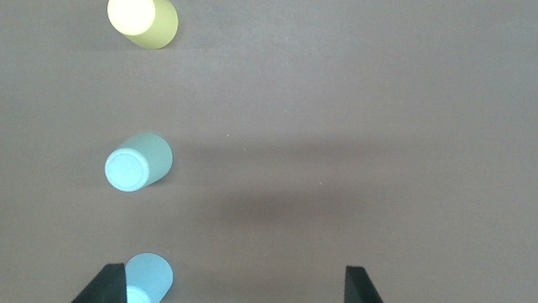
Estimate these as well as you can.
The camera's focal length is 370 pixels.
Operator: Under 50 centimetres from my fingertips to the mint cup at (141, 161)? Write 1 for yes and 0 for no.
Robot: 1
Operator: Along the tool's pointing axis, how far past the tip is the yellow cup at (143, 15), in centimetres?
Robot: Approximately 29.1 centimetres
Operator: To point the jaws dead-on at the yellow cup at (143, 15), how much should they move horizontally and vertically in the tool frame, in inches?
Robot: 5.0 inches to the left, then 6.8 inches up
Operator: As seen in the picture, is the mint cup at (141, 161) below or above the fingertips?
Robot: Above
